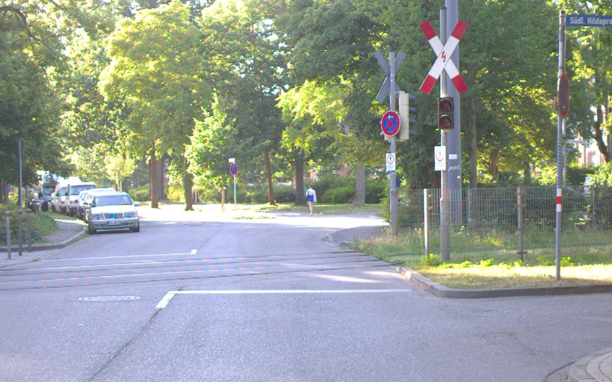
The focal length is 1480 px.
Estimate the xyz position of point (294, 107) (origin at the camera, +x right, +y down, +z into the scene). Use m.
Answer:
(-0.60, -4.45, 79.44)

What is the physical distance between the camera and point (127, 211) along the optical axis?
5166 cm

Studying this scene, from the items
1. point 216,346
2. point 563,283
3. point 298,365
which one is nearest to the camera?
point 298,365

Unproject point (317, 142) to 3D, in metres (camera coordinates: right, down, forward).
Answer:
(0.60, -2.58, 78.78)

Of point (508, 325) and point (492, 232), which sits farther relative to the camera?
point (492, 232)

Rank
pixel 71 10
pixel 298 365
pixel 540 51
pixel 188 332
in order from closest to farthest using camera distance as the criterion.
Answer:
pixel 298 365 → pixel 188 332 → pixel 540 51 → pixel 71 10

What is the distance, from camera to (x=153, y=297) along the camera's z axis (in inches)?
776

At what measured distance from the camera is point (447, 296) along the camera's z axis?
19301 millimetres

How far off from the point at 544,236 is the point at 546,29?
13049 mm

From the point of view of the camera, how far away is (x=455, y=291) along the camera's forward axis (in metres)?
19.3

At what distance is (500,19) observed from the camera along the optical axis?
38977mm

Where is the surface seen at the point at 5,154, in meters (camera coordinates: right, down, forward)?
(-10.92, -1.33, 54.07)

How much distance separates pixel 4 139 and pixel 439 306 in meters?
38.1

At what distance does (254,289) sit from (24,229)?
17.3 m

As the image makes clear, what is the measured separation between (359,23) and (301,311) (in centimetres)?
2365

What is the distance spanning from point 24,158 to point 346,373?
43.4 metres

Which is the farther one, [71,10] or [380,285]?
[71,10]

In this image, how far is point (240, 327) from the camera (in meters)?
15.9

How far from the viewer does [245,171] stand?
74.3 metres

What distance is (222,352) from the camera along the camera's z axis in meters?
13.8

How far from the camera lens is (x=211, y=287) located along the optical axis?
21.7 metres

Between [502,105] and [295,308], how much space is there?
26845mm

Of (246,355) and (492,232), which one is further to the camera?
(492,232)
